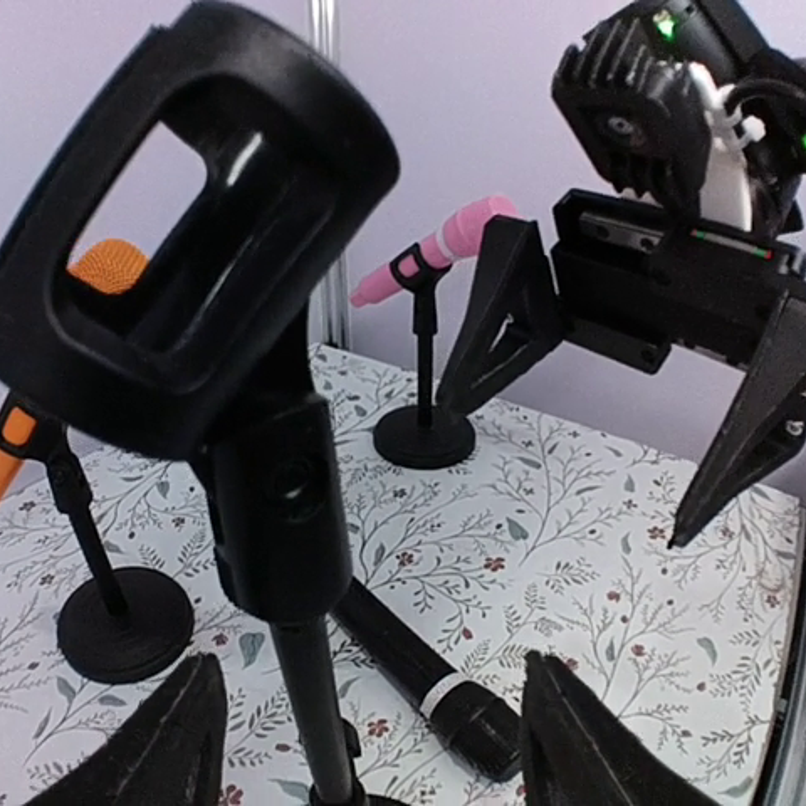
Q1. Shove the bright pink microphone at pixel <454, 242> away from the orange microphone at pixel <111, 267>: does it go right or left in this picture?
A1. right

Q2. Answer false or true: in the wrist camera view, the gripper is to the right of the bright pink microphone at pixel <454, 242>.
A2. false

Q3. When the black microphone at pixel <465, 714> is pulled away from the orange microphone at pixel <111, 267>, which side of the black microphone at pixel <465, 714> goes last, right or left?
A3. left

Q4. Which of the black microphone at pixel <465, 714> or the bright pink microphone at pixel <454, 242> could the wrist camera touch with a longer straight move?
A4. the bright pink microphone

